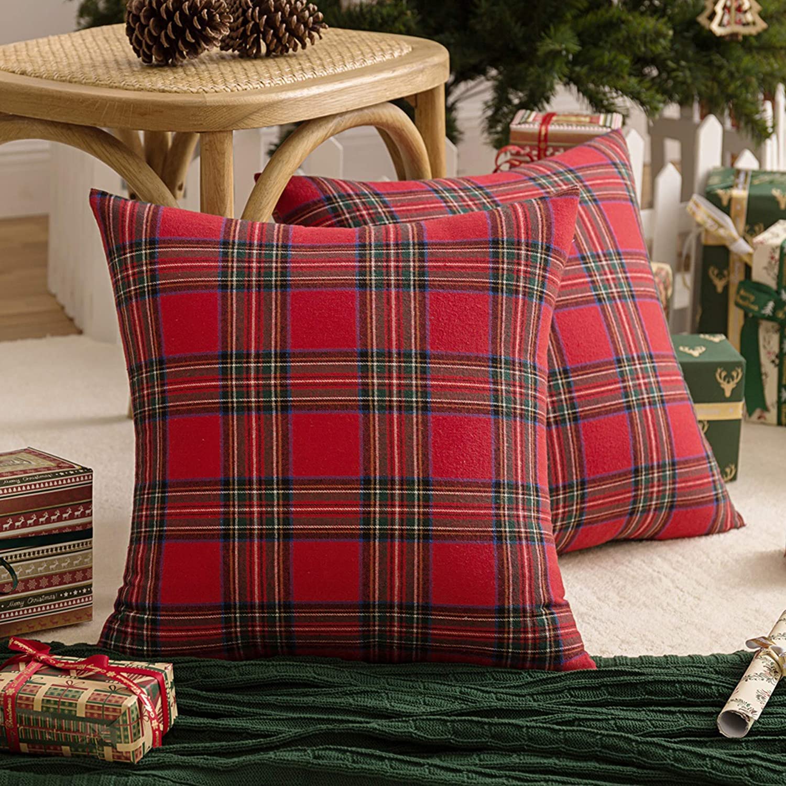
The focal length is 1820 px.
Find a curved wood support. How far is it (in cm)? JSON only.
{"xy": [325, 132], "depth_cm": 187.9}
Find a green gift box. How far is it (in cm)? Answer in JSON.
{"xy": [715, 393], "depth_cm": 208.4}
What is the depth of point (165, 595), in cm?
165.7
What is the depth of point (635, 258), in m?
1.924
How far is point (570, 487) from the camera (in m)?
1.837
